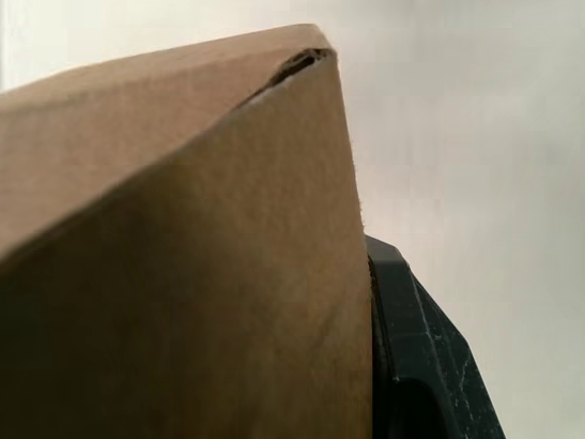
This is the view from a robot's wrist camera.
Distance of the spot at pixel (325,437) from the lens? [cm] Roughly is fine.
About 6 cm
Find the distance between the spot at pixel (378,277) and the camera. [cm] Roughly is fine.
About 7 cm
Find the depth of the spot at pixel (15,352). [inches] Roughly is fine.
About 2 in
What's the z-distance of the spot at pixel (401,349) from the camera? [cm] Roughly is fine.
About 6 cm
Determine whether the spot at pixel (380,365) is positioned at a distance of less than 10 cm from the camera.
Yes
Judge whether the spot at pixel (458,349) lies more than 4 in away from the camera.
No
